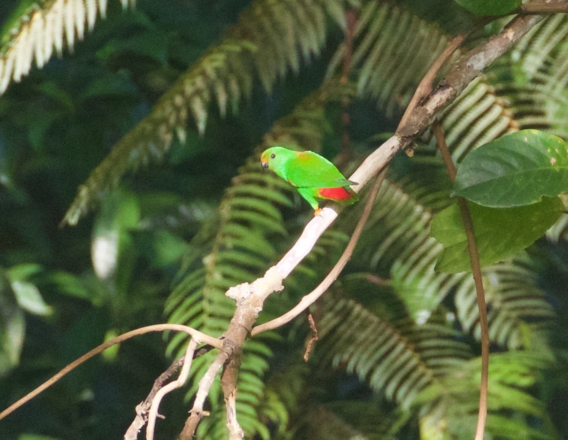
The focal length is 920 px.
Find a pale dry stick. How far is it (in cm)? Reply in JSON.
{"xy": [363, 175], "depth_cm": 99.3}
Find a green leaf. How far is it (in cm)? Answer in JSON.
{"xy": [492, 232], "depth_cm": 106.2}
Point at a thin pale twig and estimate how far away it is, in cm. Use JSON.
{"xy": [331, 273], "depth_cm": 98.3}
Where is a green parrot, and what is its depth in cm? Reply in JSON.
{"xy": [310, 175], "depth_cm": 111.9}
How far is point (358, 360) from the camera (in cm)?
165.0
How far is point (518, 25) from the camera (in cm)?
106.4
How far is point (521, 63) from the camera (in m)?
1.645
